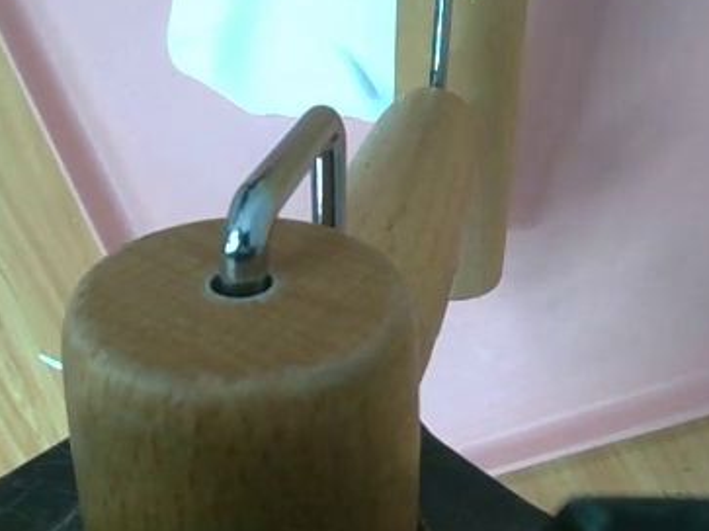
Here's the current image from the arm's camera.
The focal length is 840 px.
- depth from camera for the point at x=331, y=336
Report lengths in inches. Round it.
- 3 in
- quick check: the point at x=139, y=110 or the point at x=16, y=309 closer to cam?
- the point at x=139, y=110
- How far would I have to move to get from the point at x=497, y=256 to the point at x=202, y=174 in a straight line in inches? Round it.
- 5 in
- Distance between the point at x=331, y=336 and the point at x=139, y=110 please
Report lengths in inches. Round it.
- 10 in
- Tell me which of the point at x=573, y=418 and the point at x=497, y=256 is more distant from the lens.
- the point at x=573, y=418
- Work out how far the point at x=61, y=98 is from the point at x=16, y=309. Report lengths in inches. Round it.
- 4 in
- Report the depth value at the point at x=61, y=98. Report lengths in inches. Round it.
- 12 in
